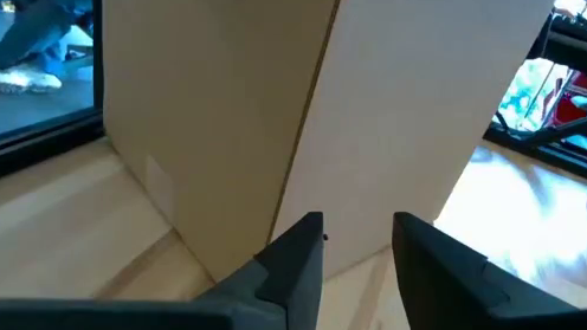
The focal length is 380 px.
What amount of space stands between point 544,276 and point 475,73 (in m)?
0.227

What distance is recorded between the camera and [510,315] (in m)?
0.049

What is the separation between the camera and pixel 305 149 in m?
0.189

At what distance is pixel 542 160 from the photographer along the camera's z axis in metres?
0.606

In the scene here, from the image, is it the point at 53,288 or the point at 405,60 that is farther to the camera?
the point at 53,288

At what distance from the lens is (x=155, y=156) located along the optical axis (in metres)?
0.304

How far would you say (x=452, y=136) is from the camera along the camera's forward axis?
30.0 cm

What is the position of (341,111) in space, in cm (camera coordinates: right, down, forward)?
(2.4, -2.7, 19.0)

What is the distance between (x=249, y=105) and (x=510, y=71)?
231 millimetres

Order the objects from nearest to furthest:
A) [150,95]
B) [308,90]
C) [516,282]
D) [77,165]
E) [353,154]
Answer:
[516,282] < [308,90] < [353,154] < [150,95] < [77,165]

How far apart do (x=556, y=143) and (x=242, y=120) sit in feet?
2.168

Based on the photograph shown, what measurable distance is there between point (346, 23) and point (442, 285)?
12.5cm

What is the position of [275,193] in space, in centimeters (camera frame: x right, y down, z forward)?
(-0.9, 1.5, 20.2)

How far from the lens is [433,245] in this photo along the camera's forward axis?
77 millimetres

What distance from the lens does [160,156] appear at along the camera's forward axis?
0.979 ft

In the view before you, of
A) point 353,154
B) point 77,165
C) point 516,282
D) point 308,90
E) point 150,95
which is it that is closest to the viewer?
point 516,282

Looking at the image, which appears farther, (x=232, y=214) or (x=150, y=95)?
(x=150, y=95)

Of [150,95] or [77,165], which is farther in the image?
[77,165]

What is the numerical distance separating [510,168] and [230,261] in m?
0.474

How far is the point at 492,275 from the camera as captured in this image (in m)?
0.063

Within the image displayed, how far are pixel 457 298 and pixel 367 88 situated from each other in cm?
14.7

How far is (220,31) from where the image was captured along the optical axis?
210 mm

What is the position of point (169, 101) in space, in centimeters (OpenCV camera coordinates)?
(-8.4, -4.4, 26.9)
